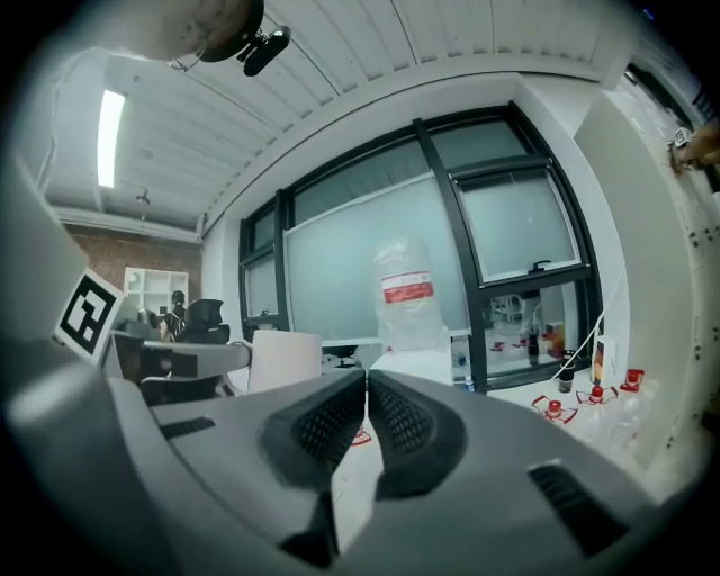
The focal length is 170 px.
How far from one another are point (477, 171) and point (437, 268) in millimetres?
743

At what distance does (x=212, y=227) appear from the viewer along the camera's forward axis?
2.252m

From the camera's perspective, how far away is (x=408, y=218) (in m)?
1.203

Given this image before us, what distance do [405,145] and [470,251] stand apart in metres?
1.194

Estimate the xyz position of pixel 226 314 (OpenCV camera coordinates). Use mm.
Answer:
(-1766, 354, 1834)

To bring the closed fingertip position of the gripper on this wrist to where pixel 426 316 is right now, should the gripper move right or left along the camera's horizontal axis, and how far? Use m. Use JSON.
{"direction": "right", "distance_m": 0.235}

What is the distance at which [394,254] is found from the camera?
0.613 m

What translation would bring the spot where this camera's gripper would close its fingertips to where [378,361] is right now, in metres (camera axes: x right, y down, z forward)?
(0.068, 0.252, 0.553)

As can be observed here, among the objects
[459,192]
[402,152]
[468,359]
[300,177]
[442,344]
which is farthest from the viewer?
[300,177]

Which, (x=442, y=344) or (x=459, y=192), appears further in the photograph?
(x=459, y=192)

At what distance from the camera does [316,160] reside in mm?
1492

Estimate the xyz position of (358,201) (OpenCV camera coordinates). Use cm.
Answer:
(-4.6, -74.6, 139.6)

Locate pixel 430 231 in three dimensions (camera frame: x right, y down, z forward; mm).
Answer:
(476, -399, 1133)

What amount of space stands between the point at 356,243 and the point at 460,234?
797mm

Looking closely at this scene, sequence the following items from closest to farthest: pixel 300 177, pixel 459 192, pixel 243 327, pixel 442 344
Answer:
pixel 442 344, pixel 459 192, pixel 300 177, pixel 243 327

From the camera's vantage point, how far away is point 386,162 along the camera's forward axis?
1.380m

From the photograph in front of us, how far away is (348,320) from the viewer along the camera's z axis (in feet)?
4.558

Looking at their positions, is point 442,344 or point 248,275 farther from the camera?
point 248,275

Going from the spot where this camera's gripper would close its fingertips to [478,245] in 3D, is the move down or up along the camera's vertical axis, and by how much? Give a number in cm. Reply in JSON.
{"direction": "up", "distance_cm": 32.0}

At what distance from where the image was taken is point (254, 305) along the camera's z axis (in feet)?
6.538

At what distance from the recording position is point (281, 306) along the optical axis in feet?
5.339

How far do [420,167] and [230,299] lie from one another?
8.631 ft

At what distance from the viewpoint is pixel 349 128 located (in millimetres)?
1177

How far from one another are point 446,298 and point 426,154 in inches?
43.39

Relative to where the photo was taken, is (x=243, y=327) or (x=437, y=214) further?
(x=243, y=327)

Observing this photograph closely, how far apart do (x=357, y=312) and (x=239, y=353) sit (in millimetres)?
1227

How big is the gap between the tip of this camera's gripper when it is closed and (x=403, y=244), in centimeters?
56.6
